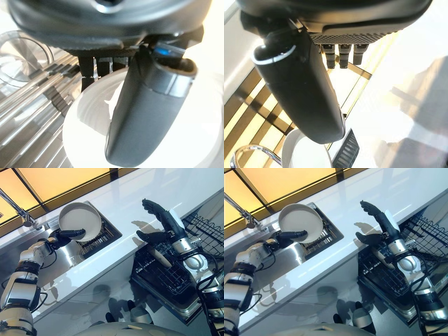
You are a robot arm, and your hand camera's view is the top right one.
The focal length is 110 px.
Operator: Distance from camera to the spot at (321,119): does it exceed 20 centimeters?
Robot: no
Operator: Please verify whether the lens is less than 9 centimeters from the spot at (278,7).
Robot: yes
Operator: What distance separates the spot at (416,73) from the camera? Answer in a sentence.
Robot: From the lens, the spot at (416,73) is about 19.6 centimeters away.
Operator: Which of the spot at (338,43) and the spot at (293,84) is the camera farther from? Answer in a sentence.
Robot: Between the spot at (338,43) and the spot at (293,84), the greater distance from the camera belongs to the spot at (338,43).
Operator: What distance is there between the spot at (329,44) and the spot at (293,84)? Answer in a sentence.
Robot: Taking depth into account, the spot at (329,44) and the spot at (293,84) are 9.3 centimeters apart.
